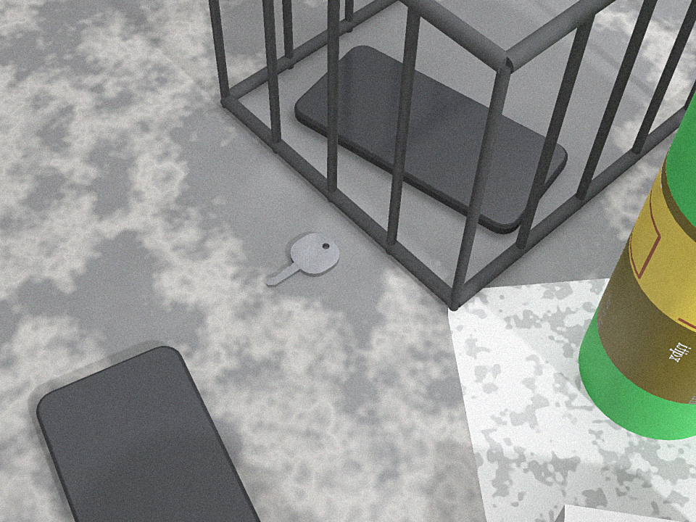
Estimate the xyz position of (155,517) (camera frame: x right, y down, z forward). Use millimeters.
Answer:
(-86, 115, 425)

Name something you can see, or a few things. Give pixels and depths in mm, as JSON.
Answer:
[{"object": "key", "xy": [309, 258], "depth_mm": 511}]

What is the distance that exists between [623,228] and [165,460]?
0.911 ft

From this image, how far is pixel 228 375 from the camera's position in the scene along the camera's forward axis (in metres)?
0.47

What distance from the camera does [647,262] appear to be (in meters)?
0.38

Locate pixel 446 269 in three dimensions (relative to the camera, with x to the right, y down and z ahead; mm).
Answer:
(53, 4, 513)

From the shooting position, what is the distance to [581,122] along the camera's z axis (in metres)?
0.57

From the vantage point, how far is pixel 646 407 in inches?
17.28

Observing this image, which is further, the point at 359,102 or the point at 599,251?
the point at 359,102

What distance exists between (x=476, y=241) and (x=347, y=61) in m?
0.15

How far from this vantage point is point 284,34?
57.2cm

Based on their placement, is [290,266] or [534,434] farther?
[290,266]

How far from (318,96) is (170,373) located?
0.653 feet

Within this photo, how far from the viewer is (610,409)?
18.08 inches

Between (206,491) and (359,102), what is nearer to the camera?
(206,491)

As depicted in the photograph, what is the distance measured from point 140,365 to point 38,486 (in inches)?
2.84

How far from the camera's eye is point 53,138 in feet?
1.84

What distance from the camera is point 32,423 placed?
45.8 cm
